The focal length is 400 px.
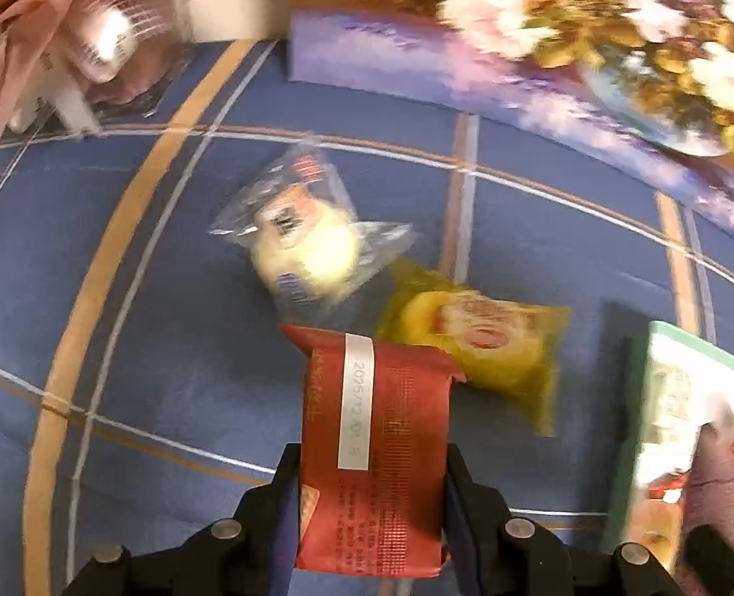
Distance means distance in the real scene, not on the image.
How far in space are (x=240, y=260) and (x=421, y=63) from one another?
0.21m

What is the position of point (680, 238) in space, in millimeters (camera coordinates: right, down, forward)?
(290, -68, 282)

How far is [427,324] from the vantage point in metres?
0.19

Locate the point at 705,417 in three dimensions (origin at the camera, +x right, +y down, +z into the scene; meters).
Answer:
(0.262, 0.080, 0.212)

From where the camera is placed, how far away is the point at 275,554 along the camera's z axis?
0.07 meters

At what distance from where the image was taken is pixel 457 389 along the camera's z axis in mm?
213

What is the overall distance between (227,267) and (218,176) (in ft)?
0.26

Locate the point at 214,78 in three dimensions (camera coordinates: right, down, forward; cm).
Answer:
(-14.1, -21.2, 31.4)

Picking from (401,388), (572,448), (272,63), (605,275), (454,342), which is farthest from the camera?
(272,63)

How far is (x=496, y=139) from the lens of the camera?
29.8 centimetres

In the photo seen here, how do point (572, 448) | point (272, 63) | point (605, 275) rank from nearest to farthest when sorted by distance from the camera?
1. point (572, 448)
2. point (605, 275)
3. point (272, 63)

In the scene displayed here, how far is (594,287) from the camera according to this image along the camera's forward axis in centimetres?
24.9

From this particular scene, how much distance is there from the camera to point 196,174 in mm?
264

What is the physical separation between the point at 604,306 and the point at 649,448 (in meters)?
0.10

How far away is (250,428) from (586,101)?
34.5cm

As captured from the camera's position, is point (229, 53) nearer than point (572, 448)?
No

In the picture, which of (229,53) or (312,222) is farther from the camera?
(229,53)

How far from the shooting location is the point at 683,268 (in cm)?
26.8

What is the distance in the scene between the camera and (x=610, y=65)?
230 millimetres

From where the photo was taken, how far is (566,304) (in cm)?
24.1

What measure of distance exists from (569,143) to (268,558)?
0.36 meters

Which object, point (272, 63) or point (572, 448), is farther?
point (272, 63)

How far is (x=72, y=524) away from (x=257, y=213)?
22.0 centimetres
